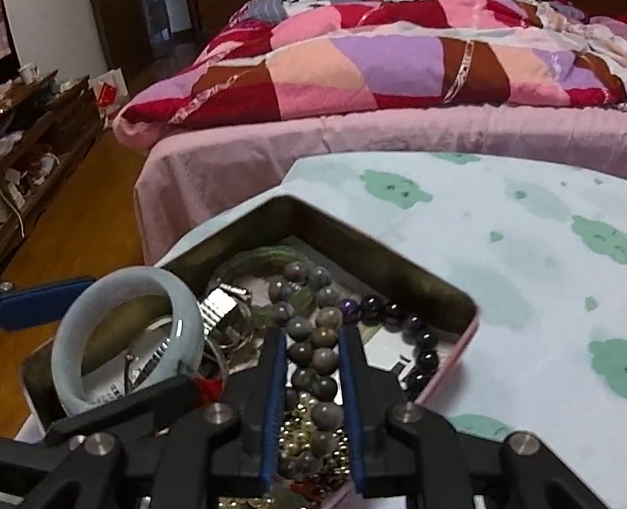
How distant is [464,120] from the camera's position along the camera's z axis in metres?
0.77

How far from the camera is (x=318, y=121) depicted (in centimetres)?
77.3

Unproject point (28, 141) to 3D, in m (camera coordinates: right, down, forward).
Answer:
(-1.299, -0.504, 1.357)

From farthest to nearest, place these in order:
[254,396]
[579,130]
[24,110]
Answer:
[24,110] → [579,130] → [254,396]

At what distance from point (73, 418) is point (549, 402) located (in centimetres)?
22.1

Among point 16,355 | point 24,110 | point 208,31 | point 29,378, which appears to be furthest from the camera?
point 208,31

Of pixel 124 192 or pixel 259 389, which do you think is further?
pixel 124 192

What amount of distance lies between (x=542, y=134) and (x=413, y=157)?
0.63 meters

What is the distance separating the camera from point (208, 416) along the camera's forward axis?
0.253 ft

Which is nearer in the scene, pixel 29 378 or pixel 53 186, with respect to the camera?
pixel 29 378

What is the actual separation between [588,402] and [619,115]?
104.9cm

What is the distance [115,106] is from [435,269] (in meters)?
2.79

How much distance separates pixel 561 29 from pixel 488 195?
1358 mm

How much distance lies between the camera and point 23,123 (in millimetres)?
1420

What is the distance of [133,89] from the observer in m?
2.85

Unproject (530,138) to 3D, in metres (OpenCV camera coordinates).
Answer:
(0.502, -0.264, 0.766)

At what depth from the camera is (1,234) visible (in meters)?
1.19

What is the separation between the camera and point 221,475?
2.58 inches

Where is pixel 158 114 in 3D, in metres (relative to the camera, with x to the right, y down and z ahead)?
(-0.346, -0.312, 0.779)

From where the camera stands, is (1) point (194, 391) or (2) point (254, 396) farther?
(1) point (194, 391)

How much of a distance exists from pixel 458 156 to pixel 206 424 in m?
0.35

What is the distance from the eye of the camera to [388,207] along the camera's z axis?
11.85 inches

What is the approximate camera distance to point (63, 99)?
160.5 cm
